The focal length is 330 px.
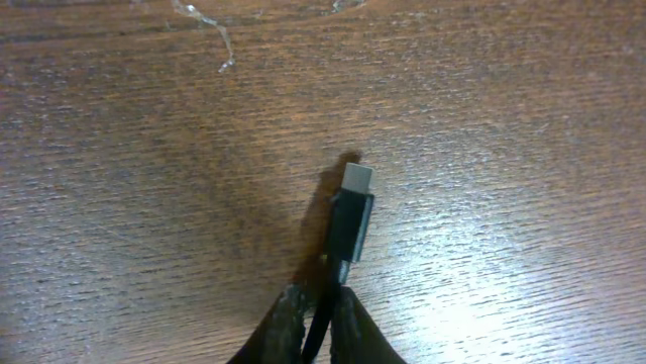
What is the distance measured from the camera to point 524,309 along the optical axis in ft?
0.370

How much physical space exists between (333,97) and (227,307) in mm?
66

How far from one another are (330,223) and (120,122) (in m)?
0.058

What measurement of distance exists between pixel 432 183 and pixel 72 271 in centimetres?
10.1

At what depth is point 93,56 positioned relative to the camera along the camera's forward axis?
0.241ft

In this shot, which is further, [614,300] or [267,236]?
[614,300]

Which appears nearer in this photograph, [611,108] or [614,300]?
[611,108]

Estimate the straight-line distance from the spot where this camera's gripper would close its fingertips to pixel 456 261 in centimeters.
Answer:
4.5

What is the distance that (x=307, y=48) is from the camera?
8.0cm

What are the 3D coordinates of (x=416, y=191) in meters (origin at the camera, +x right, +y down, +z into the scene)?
(0.028, 0.003, 0.095)

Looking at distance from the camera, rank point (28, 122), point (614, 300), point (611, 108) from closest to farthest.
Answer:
point (28, 122) → point (611, 108) → point (614, 300)

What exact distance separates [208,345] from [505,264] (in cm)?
9.7

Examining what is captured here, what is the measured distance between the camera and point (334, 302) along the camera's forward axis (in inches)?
3.52

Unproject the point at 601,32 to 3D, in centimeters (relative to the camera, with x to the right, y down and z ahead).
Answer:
(7.9, -4.2, 9.1)

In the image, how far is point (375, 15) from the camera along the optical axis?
0.265 feet

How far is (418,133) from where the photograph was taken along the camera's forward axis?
0.090 meters

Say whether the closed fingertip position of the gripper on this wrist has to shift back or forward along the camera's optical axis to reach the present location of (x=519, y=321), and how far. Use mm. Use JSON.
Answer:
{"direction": "forward", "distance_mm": 19}

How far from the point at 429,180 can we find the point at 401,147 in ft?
0.044

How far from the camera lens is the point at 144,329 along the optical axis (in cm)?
9.3

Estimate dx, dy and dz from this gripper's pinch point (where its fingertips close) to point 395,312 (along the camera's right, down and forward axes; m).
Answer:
(0.024, 0.007, 0.010)

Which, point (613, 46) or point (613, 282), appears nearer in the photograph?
point (613, 46)

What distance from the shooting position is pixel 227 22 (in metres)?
0.076

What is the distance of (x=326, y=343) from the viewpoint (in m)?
0.100

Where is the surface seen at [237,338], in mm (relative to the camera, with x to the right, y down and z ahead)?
(-25, 47, 98)

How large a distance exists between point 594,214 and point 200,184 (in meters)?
0.124

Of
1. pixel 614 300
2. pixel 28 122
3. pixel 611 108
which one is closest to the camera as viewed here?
pixel 28 122

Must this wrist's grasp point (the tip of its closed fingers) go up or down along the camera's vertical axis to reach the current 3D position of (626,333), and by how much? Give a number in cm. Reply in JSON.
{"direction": "down", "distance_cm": 2.3}
